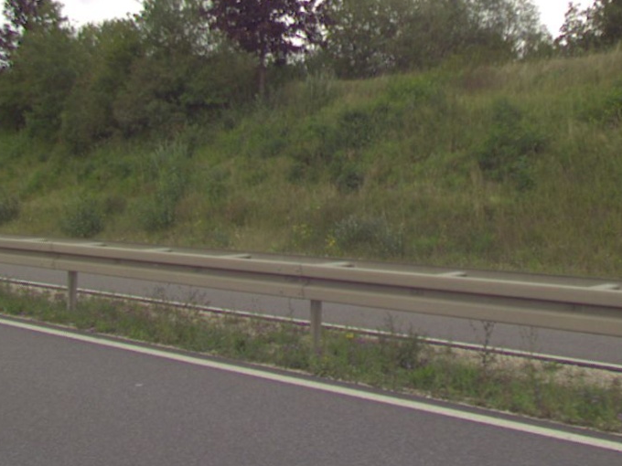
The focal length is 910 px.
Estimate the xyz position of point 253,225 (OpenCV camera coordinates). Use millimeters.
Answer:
(-1771, -256, 28481)

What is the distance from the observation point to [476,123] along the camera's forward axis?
92.1 feet

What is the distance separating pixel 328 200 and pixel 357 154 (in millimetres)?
3189

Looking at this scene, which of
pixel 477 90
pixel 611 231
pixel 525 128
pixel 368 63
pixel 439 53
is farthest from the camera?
pixel 368 63

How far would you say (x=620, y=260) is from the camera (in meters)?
19.6

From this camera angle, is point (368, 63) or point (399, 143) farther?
point (368, 63)

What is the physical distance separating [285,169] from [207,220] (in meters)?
3.26

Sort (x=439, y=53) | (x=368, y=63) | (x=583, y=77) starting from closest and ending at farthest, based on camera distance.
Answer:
(x=583, y=77), (x=439, y=53), (x=368, y=63)

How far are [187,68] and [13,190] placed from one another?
9.91 meters

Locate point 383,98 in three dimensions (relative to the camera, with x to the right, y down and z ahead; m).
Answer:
(2.56, -4.63, 31.83)

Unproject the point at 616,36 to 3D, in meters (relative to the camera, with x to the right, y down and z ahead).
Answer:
(12.52, -7.83, 36.52)

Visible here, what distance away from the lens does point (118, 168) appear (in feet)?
119

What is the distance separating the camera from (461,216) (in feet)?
77.4

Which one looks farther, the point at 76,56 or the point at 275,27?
the point at 76,56

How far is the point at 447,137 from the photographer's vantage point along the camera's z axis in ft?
91.3

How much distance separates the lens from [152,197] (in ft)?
109

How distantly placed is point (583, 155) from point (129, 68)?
25.1m

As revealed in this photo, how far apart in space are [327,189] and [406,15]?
14.3 meters

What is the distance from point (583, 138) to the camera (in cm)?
2349

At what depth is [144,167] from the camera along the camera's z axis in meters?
35.2

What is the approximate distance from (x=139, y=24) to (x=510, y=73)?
17.8 metres

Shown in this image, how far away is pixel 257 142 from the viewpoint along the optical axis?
34.1 m

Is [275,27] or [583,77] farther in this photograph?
[275,27]
